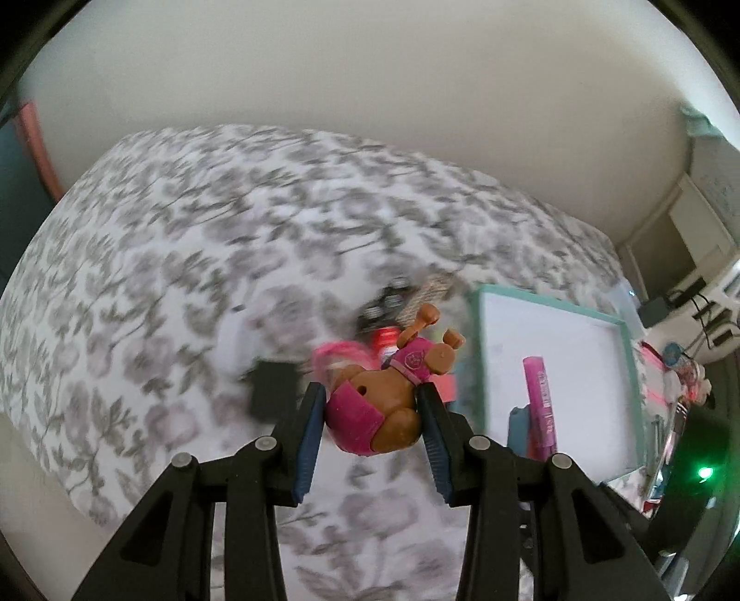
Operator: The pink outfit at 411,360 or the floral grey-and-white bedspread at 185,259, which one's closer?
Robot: The pink outfit
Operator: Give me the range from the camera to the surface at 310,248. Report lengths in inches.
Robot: 12.5in
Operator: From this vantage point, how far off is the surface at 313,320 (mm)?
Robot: 278mm
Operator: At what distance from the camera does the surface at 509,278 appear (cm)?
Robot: 34.1cm
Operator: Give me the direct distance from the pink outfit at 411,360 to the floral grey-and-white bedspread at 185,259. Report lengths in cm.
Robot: 30.3cm
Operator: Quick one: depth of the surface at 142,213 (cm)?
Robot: 31.3cm
